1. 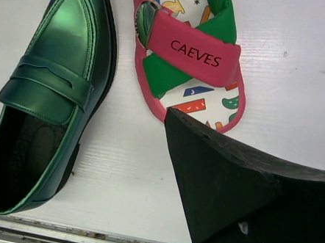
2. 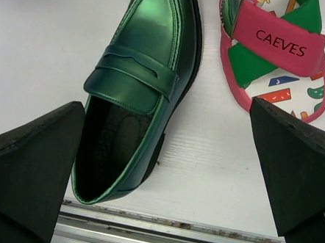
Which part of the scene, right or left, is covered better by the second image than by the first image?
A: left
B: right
A: left
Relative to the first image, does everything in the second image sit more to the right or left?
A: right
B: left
A: right
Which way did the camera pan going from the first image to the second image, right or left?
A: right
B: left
B: left
